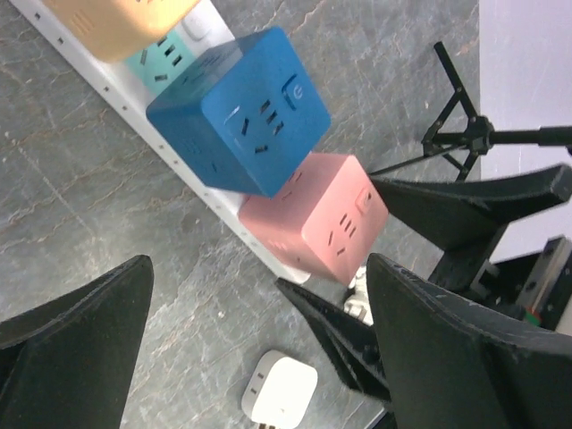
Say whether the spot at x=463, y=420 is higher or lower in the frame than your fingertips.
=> Lower
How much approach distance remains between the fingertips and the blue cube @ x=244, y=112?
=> 6.3 cm
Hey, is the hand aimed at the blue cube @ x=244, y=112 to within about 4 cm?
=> Yep
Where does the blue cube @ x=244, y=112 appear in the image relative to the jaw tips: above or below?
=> Above
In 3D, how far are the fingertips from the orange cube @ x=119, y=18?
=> 10.6 cm
